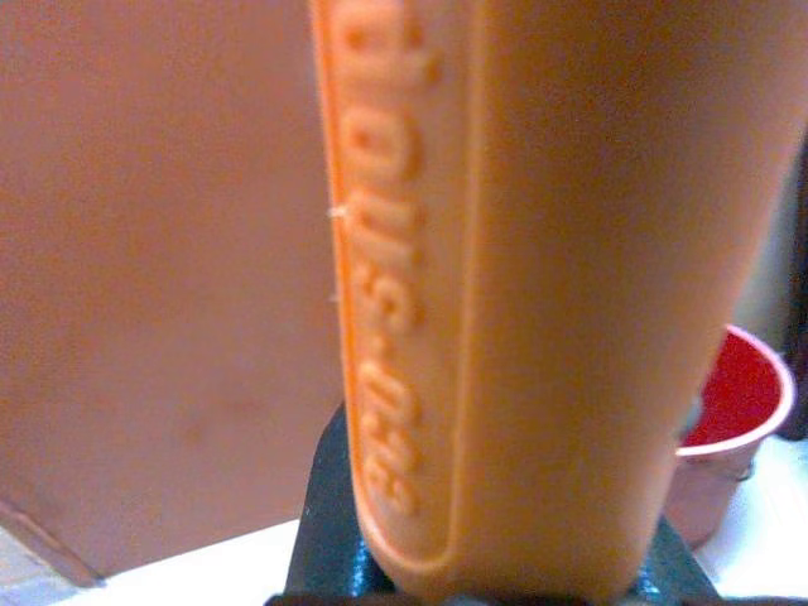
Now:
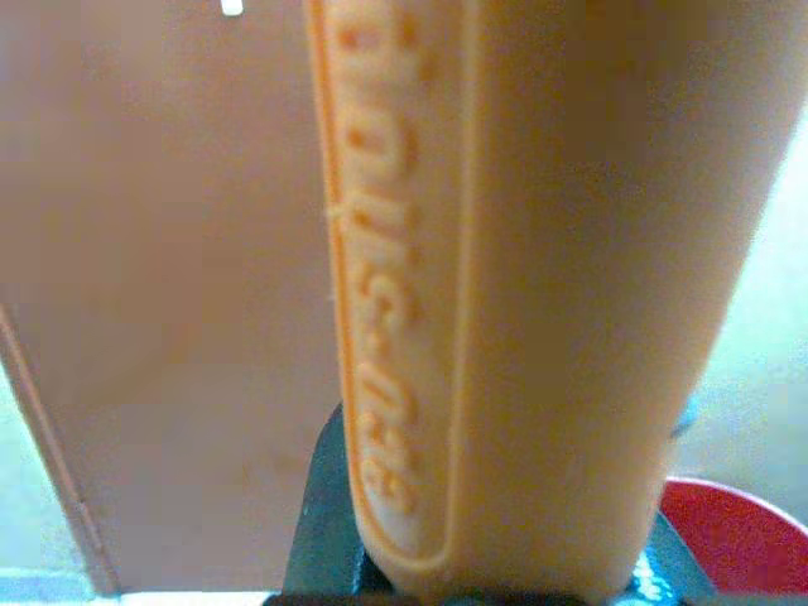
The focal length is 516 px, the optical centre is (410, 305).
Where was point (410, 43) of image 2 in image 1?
moved
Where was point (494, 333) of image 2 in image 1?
moved
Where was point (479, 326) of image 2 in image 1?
moved
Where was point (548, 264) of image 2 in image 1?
moved
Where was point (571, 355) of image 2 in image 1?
moved
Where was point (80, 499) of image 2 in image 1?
[18, 511]
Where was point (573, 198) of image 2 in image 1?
moved
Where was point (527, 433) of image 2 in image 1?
moved
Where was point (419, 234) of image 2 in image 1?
moved
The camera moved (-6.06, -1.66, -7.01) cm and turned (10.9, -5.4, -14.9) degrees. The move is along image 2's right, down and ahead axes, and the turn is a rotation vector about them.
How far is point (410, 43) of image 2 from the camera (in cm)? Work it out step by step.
In image 1: it moved, so can't triangulate
Estimated depth ~ 4.4 cm
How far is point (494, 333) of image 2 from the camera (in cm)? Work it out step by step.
In image 1: it moved, so can't triangulate
Estimated depth ~ 5.3 cm
